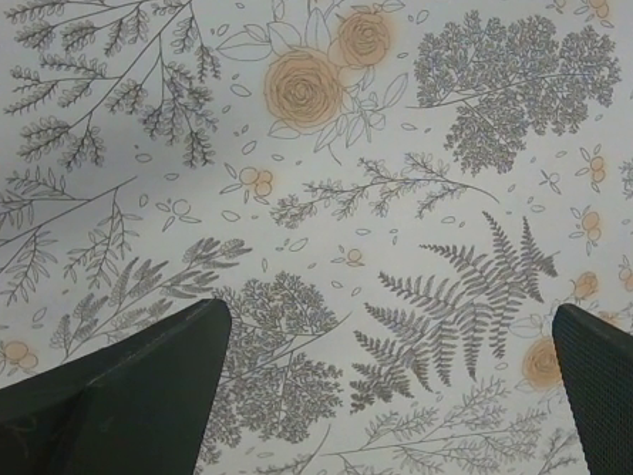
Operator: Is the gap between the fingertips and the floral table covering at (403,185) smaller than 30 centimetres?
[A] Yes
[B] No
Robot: A
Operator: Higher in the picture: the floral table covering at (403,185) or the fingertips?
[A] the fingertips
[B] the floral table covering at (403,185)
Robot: B
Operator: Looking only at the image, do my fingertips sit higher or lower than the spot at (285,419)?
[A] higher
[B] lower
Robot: A
